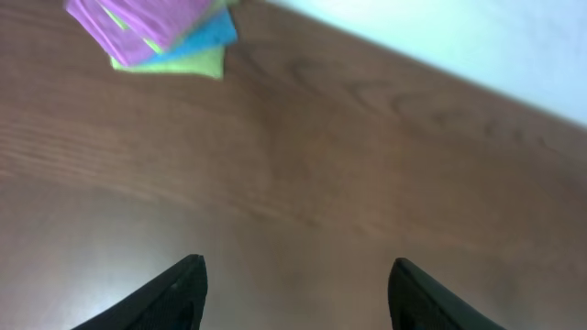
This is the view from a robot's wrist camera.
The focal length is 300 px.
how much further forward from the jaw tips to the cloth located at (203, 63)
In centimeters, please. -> 37.9 cm
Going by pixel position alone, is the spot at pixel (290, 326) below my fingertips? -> yes
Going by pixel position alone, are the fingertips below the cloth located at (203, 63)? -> yes
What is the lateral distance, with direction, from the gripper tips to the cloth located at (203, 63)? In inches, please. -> left 5.3 in
